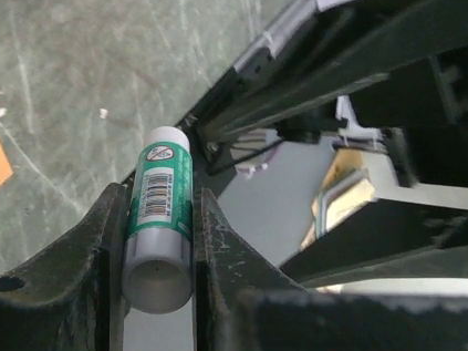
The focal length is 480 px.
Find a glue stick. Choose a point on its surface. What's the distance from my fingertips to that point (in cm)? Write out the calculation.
Where the fingertips would meet: at (165, 195), depth: about 14.9 cm
Glue stick: at (157, 247), depth: about 9.9 cm
Ahead = object depth - fingertip depth = 9.9 - 14.9 = -5.0 cm
Right of the fingertips: about 0.0 cm
Down from the fingertips: about 0.5 cm
Total distance = sqrt(ahead^2 + right^2 + down^2) = sqrt((-5.0)^2 + 0.0^2 + 0.5^2) = 5.0 cm
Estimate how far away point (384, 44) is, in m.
0.16
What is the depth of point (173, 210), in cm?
12.1
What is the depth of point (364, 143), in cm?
89.0
